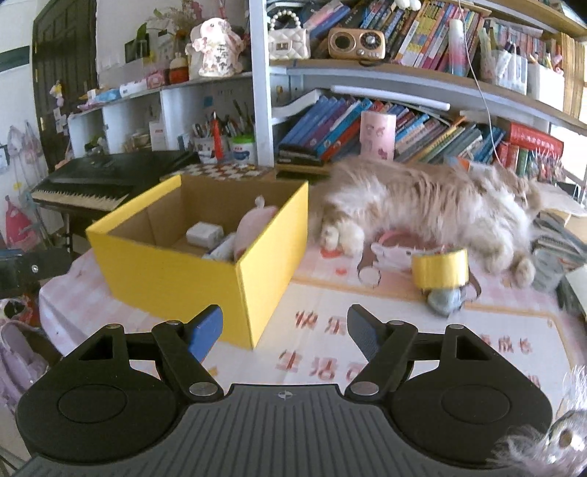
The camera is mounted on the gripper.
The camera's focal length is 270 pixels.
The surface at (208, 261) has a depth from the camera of 22.6cm.
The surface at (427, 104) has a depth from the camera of 54.9cm.
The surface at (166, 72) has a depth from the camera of 73.6cm.
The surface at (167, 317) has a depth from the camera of 31.1cm.
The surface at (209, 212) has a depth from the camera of 46.8cm.
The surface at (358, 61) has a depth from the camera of 50.6cm.
